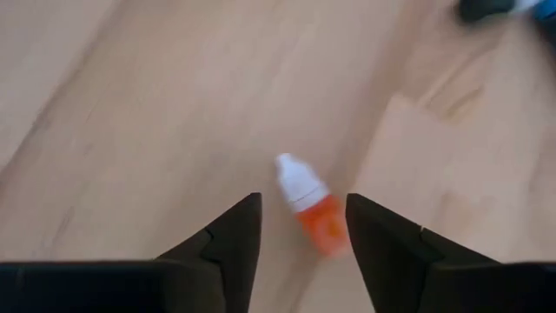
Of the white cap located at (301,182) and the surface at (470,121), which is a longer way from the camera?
the surface at (470,121)
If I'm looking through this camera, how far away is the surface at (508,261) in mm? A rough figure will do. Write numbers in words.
one hundred sixty millimetres
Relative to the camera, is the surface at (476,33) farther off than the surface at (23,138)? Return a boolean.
true
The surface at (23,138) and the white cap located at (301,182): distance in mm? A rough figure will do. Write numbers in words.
one hundred twenty-two millimetres
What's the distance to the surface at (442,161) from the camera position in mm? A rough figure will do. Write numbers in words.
one hundred fifty-seven millimetres
